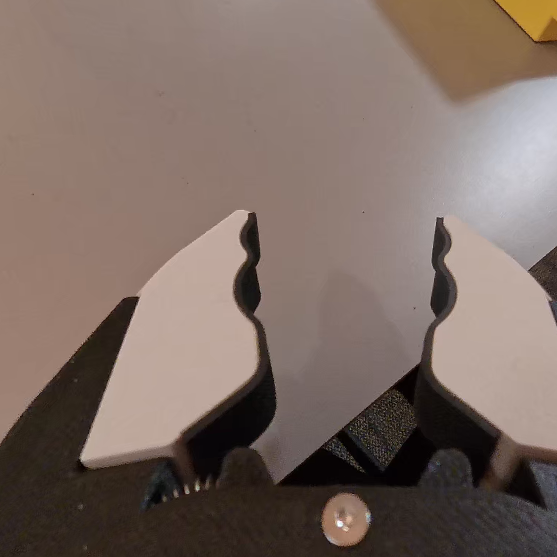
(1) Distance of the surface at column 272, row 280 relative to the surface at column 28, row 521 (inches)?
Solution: 5 inches.
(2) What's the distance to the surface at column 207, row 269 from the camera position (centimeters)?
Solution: 11 centimeters.
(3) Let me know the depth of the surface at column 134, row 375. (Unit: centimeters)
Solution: 8 centimeters.
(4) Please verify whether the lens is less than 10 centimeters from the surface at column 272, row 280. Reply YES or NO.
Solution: NO.
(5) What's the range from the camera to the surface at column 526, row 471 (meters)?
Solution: 0.06 meters.
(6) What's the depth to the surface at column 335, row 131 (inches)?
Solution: 9 inches.
